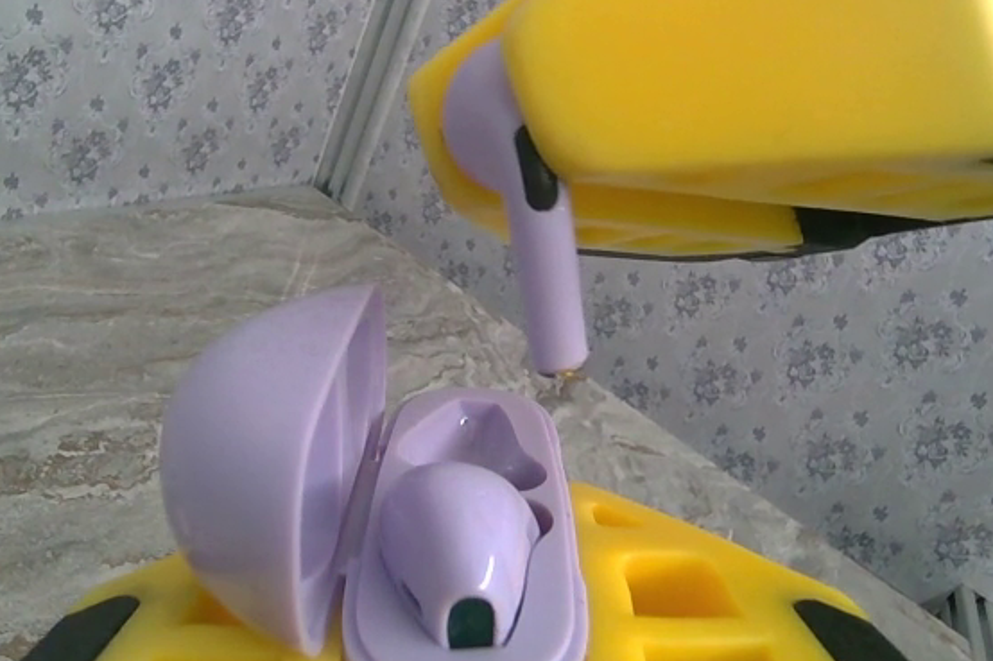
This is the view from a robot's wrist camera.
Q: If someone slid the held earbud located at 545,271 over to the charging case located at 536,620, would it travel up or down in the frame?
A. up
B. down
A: B
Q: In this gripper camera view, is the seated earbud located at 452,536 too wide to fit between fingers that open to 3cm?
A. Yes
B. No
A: B
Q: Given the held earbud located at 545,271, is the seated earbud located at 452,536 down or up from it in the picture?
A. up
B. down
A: B
